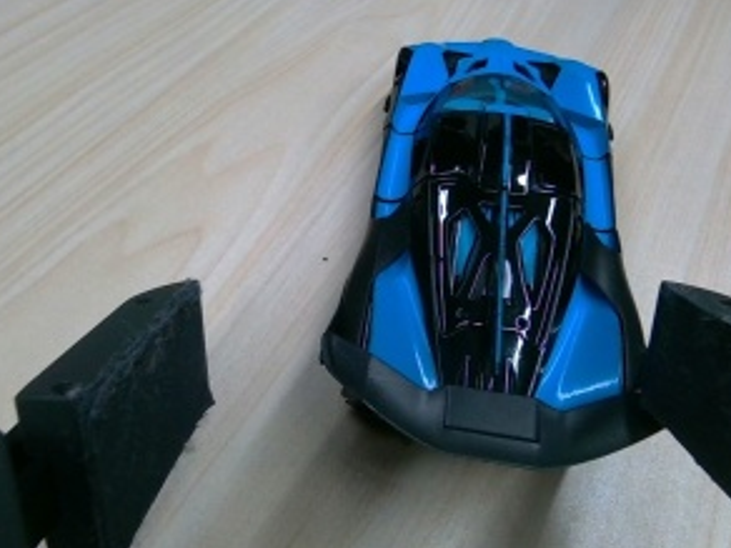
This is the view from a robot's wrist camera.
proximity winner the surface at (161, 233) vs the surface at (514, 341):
the surface at (514, 341)
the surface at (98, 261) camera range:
159mm
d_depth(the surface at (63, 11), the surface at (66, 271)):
72mm
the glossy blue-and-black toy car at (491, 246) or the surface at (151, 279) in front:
the glossy blue-and-black toy car at (491, 246)
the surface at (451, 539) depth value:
118mm
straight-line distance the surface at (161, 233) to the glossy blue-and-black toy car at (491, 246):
103mm
